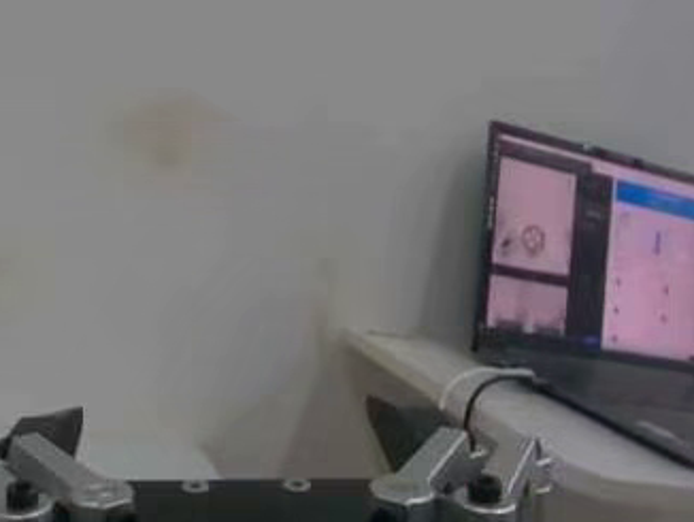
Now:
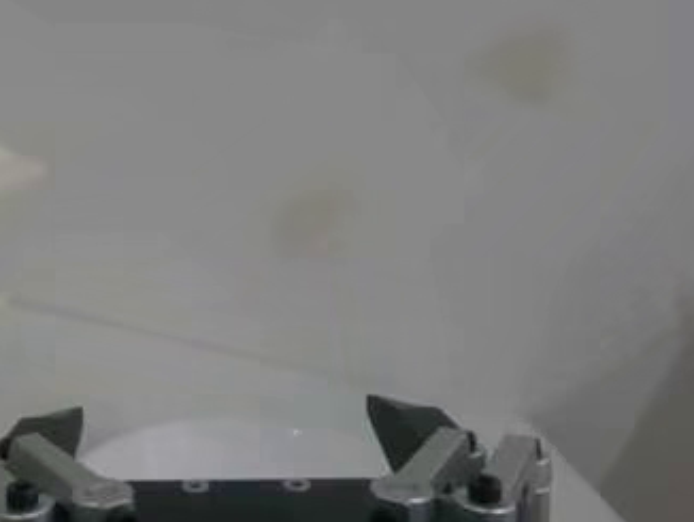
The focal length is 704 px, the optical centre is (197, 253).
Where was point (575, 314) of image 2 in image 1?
[229, 351]
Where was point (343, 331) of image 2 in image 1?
[21, 389]
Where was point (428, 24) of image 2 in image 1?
[70, 101]
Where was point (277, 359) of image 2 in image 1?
out of view
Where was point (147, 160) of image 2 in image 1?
out of view
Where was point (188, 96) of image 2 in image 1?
out of view
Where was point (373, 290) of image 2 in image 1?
[45, 347]
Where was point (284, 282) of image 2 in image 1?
out of view
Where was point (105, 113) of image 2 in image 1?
out of view
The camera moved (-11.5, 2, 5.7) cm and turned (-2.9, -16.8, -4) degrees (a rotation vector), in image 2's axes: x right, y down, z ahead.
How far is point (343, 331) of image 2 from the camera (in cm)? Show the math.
In image 1: (21, 389)
Lens distortion: small
With the camera's turn undone = (21, 389) rotated by (2.9, 16.8, 4) degrees = (224, 344)
Disparity in x = 224 - 343 = -119 px
Pixels from centre = 224 - 197 = 27 px
Depth = (focal length × move right - pixels from centre × move ahead) / disparity = (704 × (-11.5) - 27 × 5.7) / (-119) = (-8096 - 153.9) / (-119) = -8249.9 / (-119) = 69.3 cm
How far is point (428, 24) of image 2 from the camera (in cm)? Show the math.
In image 1: (70, 101)
Lens distortion: small
With the camera's turn undone = (70, 101) rotated by (2.9, 16.8, 4) degrees = (290, 63)
Disparity in x = 290 - 428 = -138 px
Pixels from centre = 290 - 197 = 93 px
Depth = (focal length × move right - pixels from centre × move ahead) / disparity = (704 × (-11.5) - 93 × 5.7) / (-138) = (-8096 - 530.1) / (-138) = -8626.1 / (-138) = 62.5 cm
